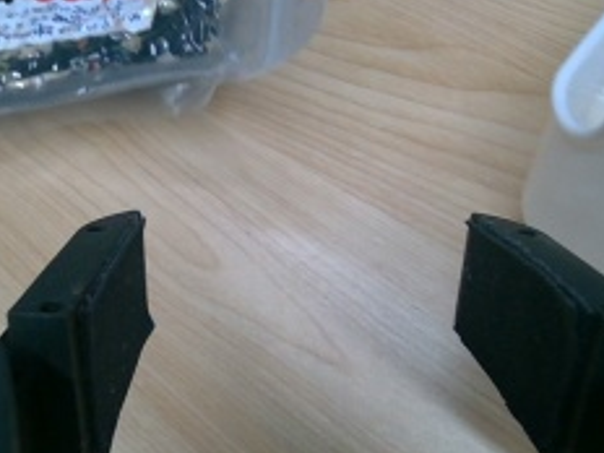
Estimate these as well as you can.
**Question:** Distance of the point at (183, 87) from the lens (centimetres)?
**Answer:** 21.6 cm

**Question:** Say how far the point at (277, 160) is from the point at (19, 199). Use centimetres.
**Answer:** 9.0 cm

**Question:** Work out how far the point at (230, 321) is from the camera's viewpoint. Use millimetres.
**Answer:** 161 mm

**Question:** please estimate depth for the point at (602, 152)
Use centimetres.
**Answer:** 12.5 cm

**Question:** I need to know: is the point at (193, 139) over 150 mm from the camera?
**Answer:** yes

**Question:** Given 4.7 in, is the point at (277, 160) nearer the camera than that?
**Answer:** no

